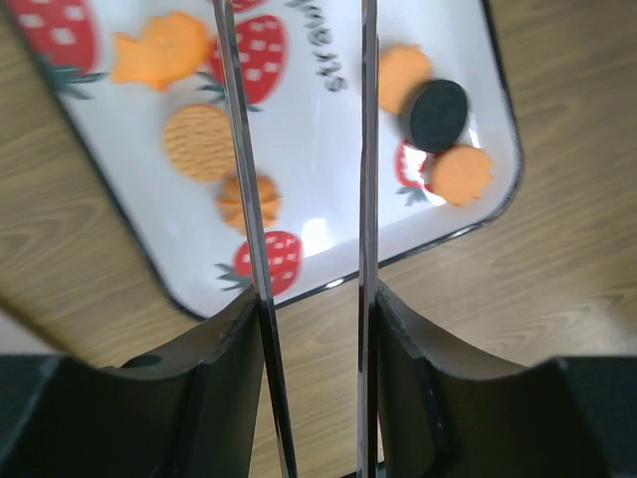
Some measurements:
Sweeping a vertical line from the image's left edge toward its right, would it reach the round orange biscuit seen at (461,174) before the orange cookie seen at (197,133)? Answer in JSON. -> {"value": "no"}
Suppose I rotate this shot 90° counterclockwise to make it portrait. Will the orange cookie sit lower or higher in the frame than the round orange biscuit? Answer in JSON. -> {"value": "lower"}
